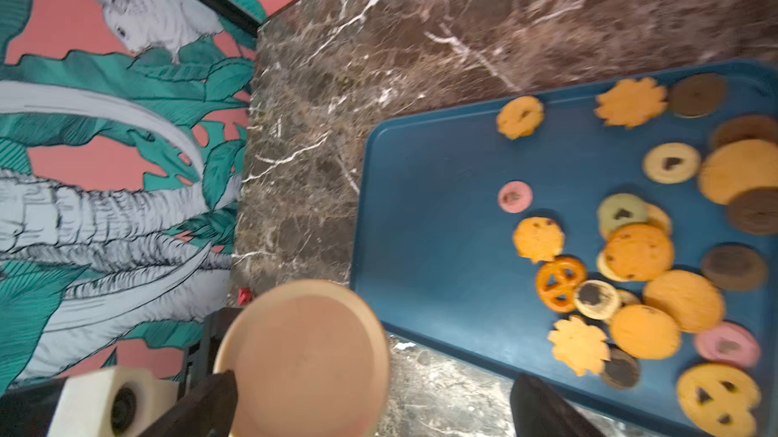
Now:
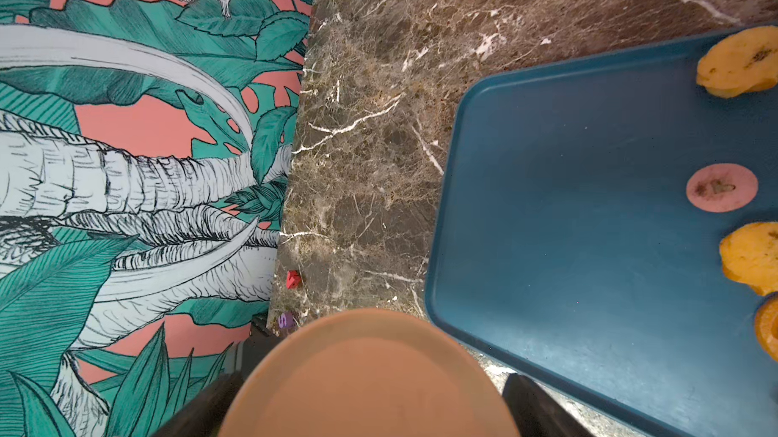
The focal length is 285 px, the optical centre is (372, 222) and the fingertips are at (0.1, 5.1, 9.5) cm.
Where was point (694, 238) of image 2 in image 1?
[503, 231]
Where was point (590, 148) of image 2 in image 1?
[449, 173]
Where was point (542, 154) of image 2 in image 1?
[422, 178]
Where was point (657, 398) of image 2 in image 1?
[494, 345]
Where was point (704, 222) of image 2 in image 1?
[508, 220]
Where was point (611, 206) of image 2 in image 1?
[461, 213]
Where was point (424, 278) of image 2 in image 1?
[350, 280]
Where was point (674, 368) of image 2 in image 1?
[498, 321]
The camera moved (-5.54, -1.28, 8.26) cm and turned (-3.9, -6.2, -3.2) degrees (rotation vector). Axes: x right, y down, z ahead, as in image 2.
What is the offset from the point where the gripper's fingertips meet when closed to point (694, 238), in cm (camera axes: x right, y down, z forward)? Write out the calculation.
Match in image 1: (503, 231)
Lens distortion: small
Corrected for the turn = (503, 231) rotated by (3.9, 6.2, 3.2) degrees = (542, 220)
Parallax in x = 542 - 694 = -152 px
Pixels from centre = 542 - 372 = 170 px
Depth = (focal length * move right - pixels from centre * move ahead) / parallax = (285 * (-5.54) - 170 * 8.26) / (-152) = (-1578.9 - 1404.2) / (-152) = -2983.1 / (-152) = 19.6 cm
Right of the camera: about 22.3 cm
Down from the camera: about 1.0 cm
Offset = (right, down, depth) - fingertips = (22.3, 1.0, 19.6) - (0.1, 5.1, 9.5) = (22.2, -4.1, 10.1) cm
Between the fingers? no
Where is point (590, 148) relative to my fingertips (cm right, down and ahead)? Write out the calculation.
Match in image 1: (449, 173)
Lens distortion: small
Corrected for the turn = (449, 173) rotated by (3.9, 6.2, 3.2) degrees = (488, 156)
Parallax in x = 488 - 590 = -102 px
Pixels from centre = 488 - 372 = 116 px
Depth = (focal length * move right - pixels from centre * move ahead) / parallax = (285 * (-5.54) - 116 * 8.26) / (-102) = (-1578.9 - 958.16) / (-102) = -2537.06 / (-102) = 24.9 cm
Right of the camera: about 19.1 cm
Down from the camera: about -6.0 cm
Offset = (right, down, depth) - fingertips = (19.1, -6.0, 24.9) - (0.1, 5.1, 9.5) = (19.0, -11.1, 15.4) cm
Between the fingers? no
